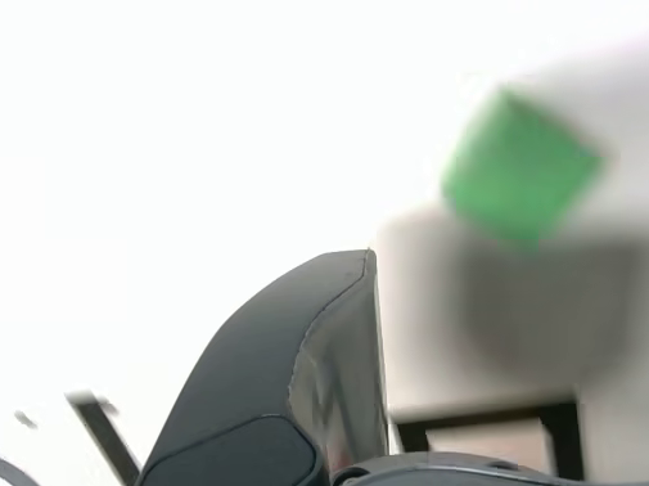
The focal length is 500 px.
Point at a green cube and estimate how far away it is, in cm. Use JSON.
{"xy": [518, 167], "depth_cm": 16.9}
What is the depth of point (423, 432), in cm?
27.4
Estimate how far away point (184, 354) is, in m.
0.273
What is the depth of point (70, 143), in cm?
22.9
